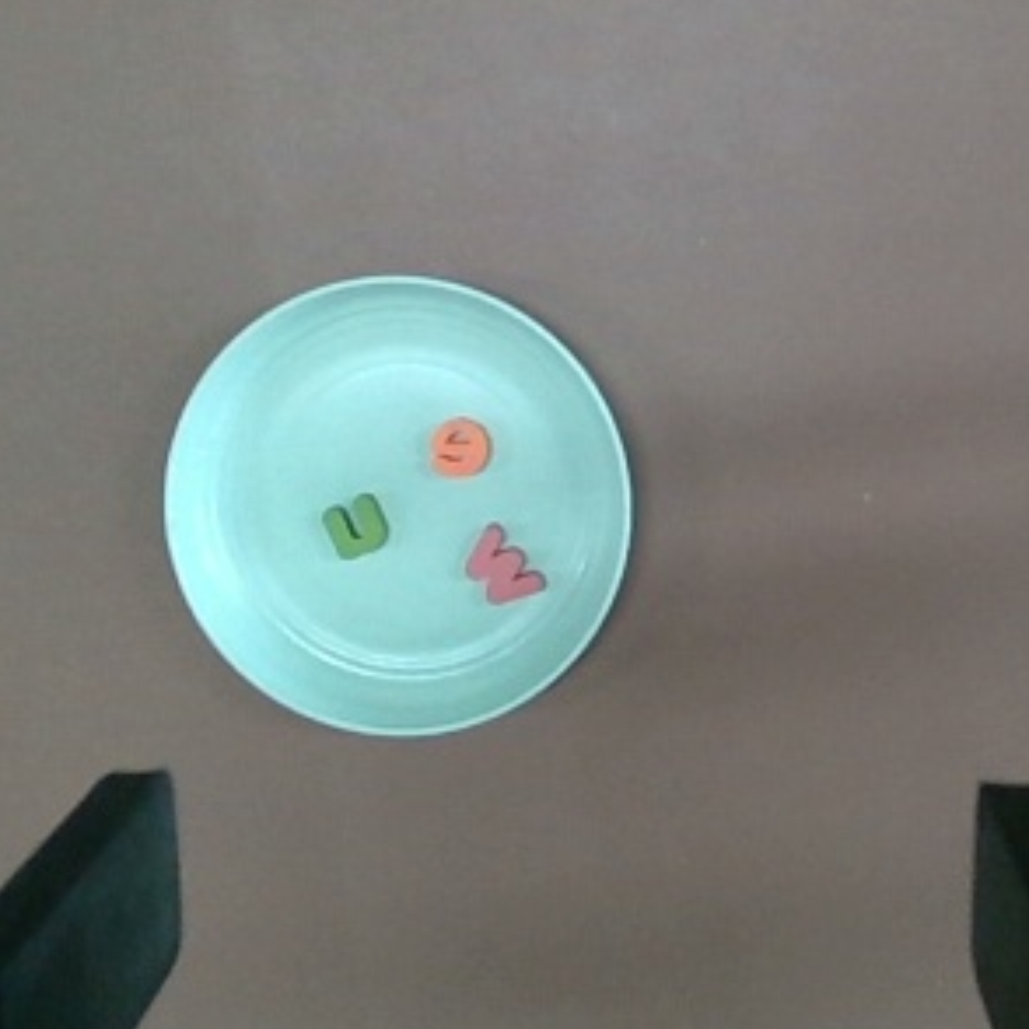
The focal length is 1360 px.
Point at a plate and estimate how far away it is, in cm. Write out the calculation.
Position in the image: (400, 467)
Endpoints: (166, 505), (631, 505)
Span in the image = 631 - 166 = 465 px
Actual span: about 19.9 cm
Depth = focal length * actual span / span in the image = 1360 * 19.9 / 465 = 58.2 cm
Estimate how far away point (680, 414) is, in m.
0.595
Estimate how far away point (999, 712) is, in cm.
60.3
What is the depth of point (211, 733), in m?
0.608
